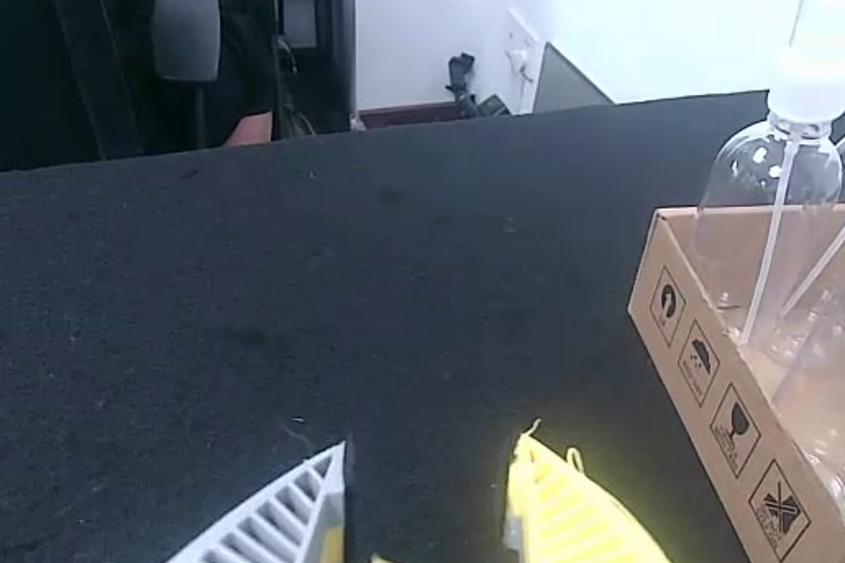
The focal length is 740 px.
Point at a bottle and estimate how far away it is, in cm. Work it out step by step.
Position in the image: (780, 164)
Endpoints: (736, 135), (839, 188)
Apparent size = √((839 − 736)² + (188 − 135)²) = 116 px
Real size ≈ 3.6 cm
Distance from the camera = focal length × real size / apparent size = 740 × 3.6 / 116 = 23.0 cm
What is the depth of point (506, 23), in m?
1.339
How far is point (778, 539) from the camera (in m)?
0.220
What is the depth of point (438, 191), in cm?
41.4
